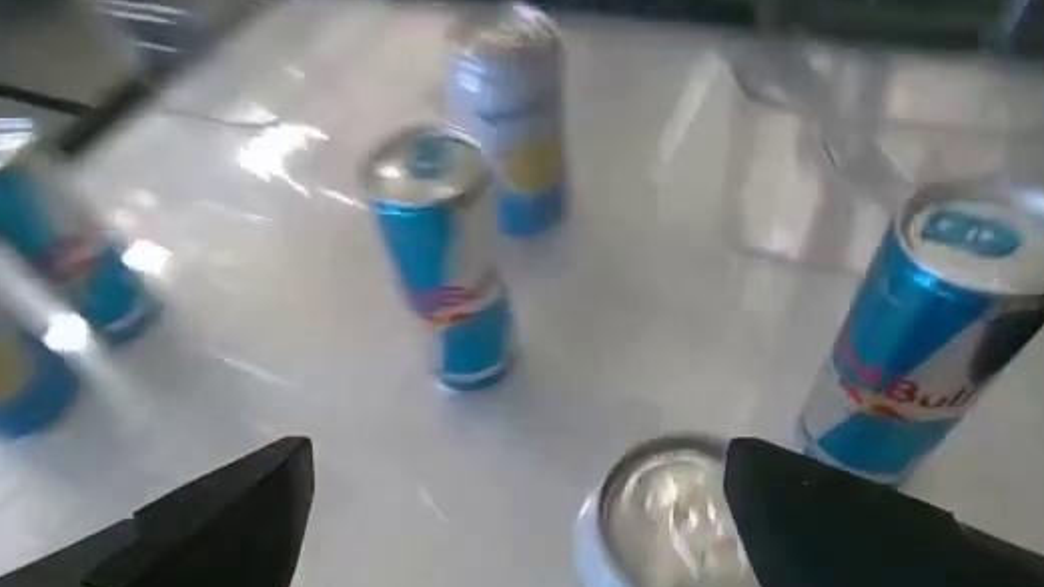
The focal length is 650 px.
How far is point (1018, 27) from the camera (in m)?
0.449
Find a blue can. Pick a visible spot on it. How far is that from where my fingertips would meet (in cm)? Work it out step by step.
Where the fingertips would meet: pixel (529, 470), depth ≈ 11.0 cm
Blue can: pixel (930, 335), depth ≈ 20.8 cm
Forward = object depth − fingertip depth = 20.8 − 11.0 = 9.8 cm
Right of the fingertips ≈ 13.9 cm
Down from the fingertips ≈ -2.6 cm
Straight-line distance = √(forward² + right² + down²) = √(9.8² + 13.9² + (-2.6)²) = 17.2 cm
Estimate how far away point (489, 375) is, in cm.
34.8
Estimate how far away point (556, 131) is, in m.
0.365
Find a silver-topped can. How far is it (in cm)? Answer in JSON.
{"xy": [682, 561], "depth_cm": 17.4}
